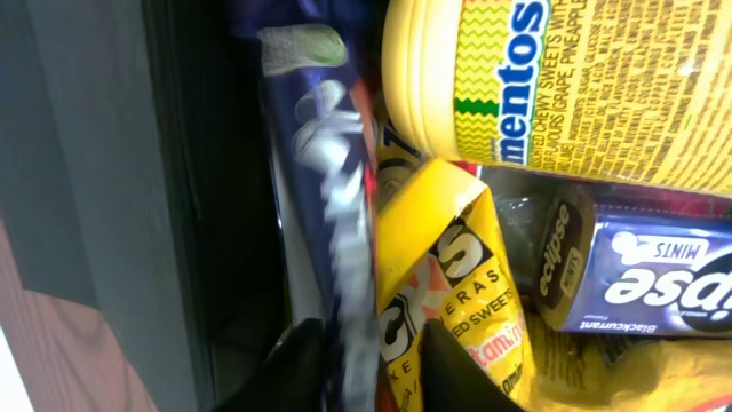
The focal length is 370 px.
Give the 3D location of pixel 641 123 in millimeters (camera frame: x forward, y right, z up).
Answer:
(68, 50, 15)

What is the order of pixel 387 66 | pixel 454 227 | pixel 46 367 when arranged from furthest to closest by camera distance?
pixel 46 367, pixel 454 227, pixel 387 66

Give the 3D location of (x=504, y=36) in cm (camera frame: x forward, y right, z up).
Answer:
(7.2, 2.6, 3.3)

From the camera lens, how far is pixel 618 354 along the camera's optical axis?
111 mm

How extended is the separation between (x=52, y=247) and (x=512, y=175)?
29.7 cm

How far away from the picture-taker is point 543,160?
0.273 feet

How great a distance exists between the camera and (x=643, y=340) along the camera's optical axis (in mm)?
109

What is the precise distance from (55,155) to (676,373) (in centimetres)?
30.9

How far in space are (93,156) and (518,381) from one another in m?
0.238

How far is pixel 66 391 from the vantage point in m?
0.305

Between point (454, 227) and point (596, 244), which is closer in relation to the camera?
point (596, 244)

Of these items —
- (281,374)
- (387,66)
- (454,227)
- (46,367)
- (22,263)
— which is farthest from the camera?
(46,367)

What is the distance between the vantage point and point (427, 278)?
0.371 feet

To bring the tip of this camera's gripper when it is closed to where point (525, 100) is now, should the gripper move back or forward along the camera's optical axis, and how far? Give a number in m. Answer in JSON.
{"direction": "back", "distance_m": 0.021}

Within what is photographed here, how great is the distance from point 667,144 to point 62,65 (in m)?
0.263

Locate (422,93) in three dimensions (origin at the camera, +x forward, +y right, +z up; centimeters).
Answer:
(8.4, 1.2, 2.6)

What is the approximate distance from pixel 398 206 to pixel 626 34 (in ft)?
0.233

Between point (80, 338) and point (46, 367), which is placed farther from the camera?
point (46, 367)

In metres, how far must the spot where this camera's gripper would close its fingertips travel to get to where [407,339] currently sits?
0.020

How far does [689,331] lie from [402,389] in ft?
0.260

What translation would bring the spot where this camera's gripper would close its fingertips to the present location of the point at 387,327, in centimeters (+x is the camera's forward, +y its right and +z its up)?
(2.4, 0.7, -0.5)

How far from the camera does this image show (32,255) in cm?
26.0

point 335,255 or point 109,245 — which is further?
point 109,245

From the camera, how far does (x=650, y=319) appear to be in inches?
3.86

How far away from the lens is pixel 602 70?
67 millimetres

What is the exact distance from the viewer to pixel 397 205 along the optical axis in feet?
0.387

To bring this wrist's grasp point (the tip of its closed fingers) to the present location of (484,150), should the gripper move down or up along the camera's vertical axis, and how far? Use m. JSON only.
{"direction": "up", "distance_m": 0.047}
